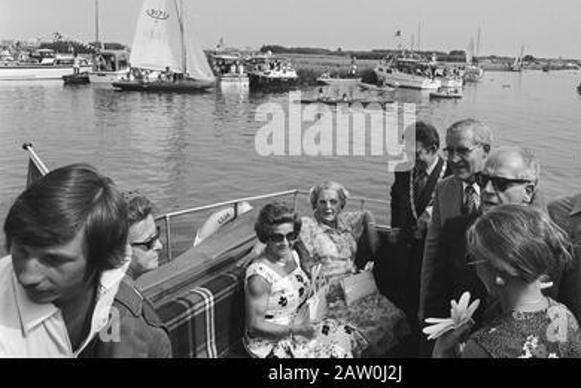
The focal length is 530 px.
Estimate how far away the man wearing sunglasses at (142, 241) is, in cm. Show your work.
Endpoints: (136, 192), (137, 278)
Physical span ~ 39.1 cm
Span in the image = sqrt((137 - 136)**2 + (278 - 192)**2) = 86 px
Depth = focal length * physical span / span in the image = 530 * 39.1 / 86 = 241.0 cm
